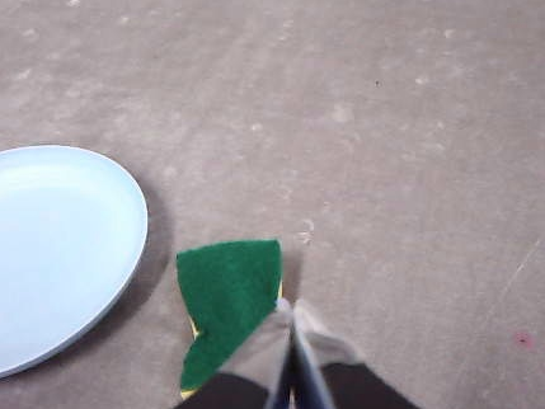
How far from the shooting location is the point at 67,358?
1.197 ft

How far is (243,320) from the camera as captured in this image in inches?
13.07

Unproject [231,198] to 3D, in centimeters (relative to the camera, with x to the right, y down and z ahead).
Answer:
(-3.2, -0.4, 44.7)

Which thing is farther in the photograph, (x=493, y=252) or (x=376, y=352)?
(x=493, y=252)

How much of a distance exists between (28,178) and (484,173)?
14.08 inches

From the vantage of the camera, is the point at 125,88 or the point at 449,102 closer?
the point at 449,102

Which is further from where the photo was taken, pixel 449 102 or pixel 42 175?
pixel 449 102

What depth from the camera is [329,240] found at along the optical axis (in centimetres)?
41.0

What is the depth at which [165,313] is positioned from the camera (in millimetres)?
381

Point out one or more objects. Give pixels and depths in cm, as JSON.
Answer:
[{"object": "plate", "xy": [5, 259], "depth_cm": 41.3}, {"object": "sponge", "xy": [228, 302], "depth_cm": 34.2}]

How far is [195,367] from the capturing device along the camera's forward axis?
0.319m

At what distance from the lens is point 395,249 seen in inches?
15.72

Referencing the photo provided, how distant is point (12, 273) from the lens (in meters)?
0.404

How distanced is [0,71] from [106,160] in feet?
0.743

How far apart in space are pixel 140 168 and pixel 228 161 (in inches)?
2.85

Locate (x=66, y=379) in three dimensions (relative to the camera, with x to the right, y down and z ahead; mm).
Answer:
(-125, 107, 356)

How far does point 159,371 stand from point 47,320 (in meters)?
0.083

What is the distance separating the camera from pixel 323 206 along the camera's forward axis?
43.2cm
